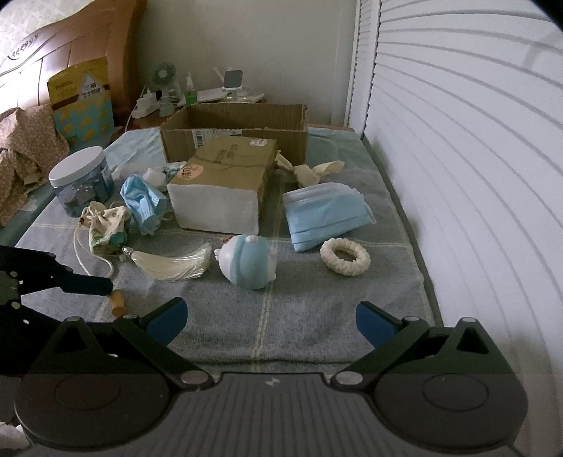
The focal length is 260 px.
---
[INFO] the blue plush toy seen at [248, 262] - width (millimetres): 49
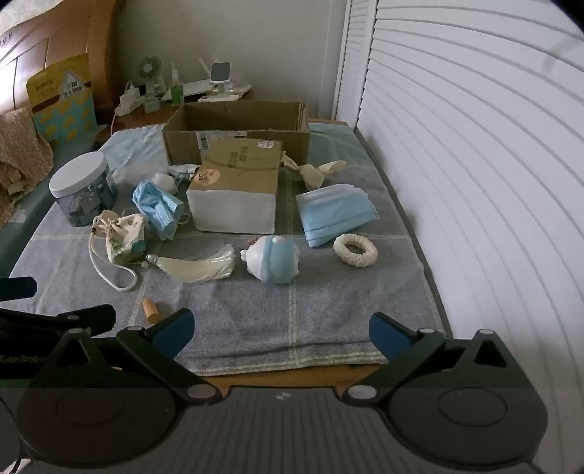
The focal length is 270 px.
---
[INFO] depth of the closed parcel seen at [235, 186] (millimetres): 269
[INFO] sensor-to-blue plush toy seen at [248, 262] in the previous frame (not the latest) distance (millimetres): 200
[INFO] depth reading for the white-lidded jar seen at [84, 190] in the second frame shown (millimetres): 278
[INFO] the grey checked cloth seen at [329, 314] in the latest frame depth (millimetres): 240
